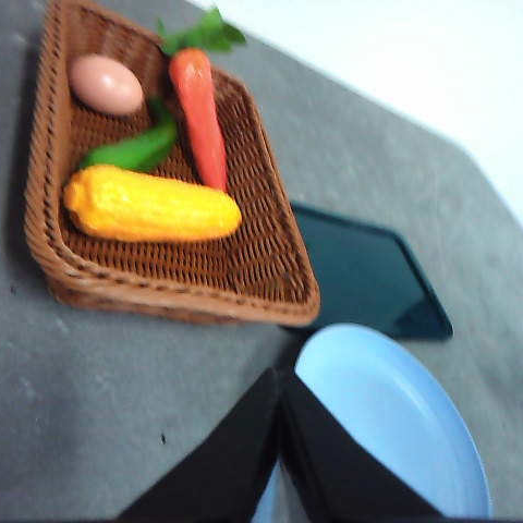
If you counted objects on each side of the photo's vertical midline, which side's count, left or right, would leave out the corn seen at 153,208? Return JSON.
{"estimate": "right"}
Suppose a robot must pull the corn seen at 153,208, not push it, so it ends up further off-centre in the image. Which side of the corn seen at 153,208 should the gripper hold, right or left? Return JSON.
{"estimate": "left"}
